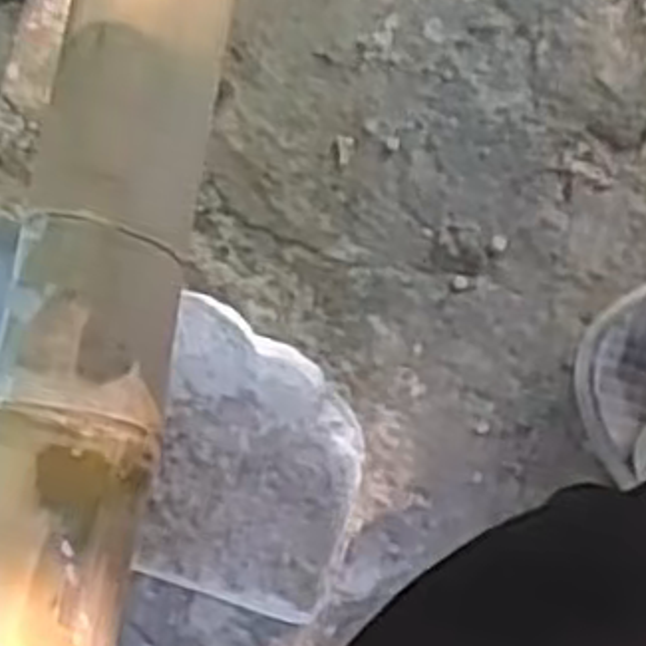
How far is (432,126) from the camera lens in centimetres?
64.7

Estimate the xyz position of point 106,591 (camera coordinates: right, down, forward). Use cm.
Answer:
(-5.8, 7.2, 36.1)

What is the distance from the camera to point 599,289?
630 millimetres

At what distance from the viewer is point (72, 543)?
0.36m

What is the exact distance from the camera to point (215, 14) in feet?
1.31

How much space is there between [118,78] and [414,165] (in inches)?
10.56

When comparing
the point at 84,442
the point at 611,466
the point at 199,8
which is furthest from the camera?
the point at 611,466

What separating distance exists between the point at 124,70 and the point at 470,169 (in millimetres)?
276

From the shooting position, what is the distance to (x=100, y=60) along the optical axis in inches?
15.61

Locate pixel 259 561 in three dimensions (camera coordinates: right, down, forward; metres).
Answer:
(-0.021, 0.081, 0.455)

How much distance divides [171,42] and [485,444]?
0.930 ft

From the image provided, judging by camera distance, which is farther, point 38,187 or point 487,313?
point 487,313

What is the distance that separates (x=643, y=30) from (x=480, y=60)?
0.245 ft

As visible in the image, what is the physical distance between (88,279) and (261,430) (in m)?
0.10

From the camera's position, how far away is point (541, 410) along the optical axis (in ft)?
2.02

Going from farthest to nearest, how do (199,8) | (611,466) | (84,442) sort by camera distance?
(611,466), (199,8), (84,442)

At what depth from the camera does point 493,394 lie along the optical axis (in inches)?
24.40

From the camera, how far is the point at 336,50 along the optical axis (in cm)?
65.5

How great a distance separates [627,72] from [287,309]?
0.19 meters

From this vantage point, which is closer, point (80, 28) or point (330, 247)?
point (80, 28)

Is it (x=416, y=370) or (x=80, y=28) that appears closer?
(x=80, y=28)

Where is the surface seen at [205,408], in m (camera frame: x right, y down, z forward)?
(-0.038, 0.027, 0.435)

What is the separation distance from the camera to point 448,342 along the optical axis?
627 millimetres
